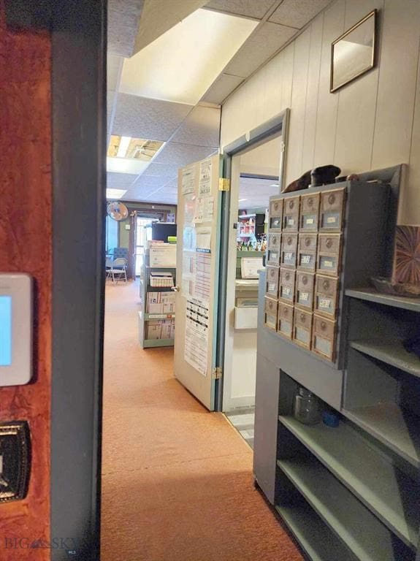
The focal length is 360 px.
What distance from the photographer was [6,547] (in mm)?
600

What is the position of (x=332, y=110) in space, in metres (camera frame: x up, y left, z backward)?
(0.78, -0.56, -1.63)

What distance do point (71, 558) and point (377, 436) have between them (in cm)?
91

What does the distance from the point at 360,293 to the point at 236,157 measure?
1822 millimetres

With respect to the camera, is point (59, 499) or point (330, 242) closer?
point (59, 499)

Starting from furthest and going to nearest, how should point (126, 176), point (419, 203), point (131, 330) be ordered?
point (126, 176), point (131, 330), point (419, 203)

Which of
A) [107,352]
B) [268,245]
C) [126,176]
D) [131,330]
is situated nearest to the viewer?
[268,245]

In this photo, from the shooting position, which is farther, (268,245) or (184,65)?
(184,65)

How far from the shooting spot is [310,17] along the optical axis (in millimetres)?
1716

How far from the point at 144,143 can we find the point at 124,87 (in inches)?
76.9

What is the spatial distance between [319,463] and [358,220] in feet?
3.98

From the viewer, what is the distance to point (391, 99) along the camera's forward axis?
1318 mm

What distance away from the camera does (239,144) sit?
250 centimetres

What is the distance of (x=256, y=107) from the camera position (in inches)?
92.9

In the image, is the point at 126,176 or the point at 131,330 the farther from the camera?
the point at 126,176

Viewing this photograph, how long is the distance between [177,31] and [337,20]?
101 centimetres

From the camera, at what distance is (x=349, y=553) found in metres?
1.42

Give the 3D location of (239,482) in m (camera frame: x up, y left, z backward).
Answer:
(-1.17, -0.17, -2.05)

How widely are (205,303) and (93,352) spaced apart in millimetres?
2284

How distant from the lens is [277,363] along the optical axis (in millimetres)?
1748

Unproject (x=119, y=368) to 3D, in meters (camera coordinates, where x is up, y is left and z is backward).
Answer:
(-0.94, 0.97, -3.79)

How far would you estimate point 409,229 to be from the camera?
1.20m

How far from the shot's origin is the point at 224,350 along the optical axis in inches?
111
